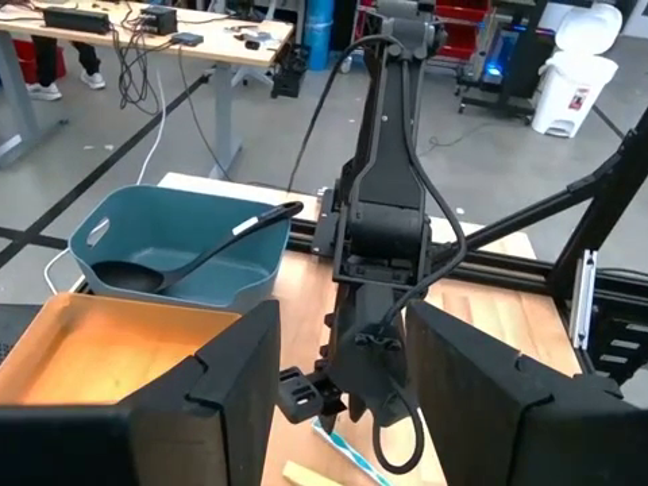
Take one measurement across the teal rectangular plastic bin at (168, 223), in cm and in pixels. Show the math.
True span: about 29.6 cm
Opposite edges: (73, 233), (279, 261)
Span in the image = sqrt((279 - 73)^2 + (261 - 233)^2) = 208 px
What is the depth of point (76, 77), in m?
3.594
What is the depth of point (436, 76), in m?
4.591
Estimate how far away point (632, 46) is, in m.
5.046
